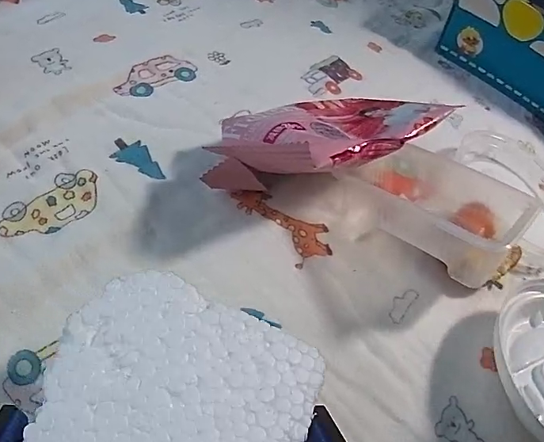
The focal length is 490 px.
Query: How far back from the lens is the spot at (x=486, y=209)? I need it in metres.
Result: About 0.229 metres.
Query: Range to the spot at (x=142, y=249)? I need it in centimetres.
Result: About 19.1 centimetres.
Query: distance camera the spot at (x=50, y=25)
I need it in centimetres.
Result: About 28.5 centimetres.
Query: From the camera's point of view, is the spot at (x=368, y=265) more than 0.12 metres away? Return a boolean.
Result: True
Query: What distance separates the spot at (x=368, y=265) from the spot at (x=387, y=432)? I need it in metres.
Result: About 0.076 metres.
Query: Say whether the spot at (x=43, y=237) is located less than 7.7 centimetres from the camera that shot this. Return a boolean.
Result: False
